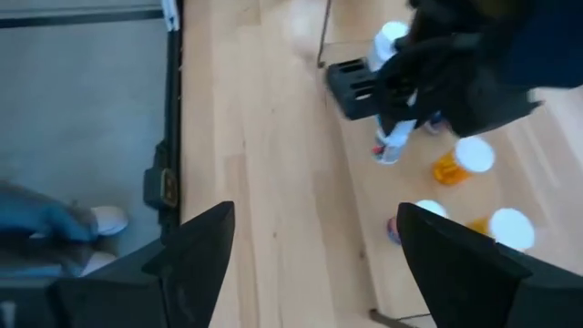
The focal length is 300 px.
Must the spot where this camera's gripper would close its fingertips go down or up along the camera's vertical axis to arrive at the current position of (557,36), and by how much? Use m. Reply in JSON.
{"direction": "up", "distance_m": 0.077}

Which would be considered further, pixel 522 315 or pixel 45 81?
pixel 45 81

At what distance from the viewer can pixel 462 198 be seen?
39.2cm

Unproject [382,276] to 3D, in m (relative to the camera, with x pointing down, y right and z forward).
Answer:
(0.136, 0.110, 0.352)

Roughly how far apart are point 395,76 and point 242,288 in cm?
31.2

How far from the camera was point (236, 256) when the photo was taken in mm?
400

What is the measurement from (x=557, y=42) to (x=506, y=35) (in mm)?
25

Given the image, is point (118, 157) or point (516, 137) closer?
point (516, 137)

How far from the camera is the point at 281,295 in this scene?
38.2 cm

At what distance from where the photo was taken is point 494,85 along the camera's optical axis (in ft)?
0.66

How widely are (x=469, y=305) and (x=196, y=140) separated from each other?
17.41 inches

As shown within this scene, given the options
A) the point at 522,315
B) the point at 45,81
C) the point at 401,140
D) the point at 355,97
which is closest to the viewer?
the point at 522,315

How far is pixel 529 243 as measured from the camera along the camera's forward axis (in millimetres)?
301

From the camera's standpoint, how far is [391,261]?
35.9cm

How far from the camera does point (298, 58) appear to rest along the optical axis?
0.53 meters

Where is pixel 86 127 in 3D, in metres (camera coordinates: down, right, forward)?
(-0.172, -0.973, 1.393)

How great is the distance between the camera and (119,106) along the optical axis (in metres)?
1.44

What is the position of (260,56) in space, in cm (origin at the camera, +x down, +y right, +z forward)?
(-19.2, -5.2, 52.9)

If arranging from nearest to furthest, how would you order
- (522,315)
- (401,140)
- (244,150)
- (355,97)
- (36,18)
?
(522,315)
(355,97)
(401,140)
(244,150)
(36,18)

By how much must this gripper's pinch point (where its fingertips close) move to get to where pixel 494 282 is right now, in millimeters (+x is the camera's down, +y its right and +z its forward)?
(8, 34, -45)

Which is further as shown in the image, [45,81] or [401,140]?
[45,81]

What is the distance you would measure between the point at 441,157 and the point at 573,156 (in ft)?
0.81

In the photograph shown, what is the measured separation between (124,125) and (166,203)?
1.23 meters

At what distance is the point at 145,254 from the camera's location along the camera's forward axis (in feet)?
0.21

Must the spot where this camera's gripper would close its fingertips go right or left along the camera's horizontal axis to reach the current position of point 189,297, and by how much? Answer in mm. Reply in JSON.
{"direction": "left", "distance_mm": 34}

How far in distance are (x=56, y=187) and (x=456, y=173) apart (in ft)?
5.04

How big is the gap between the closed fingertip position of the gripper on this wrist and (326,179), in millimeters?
337
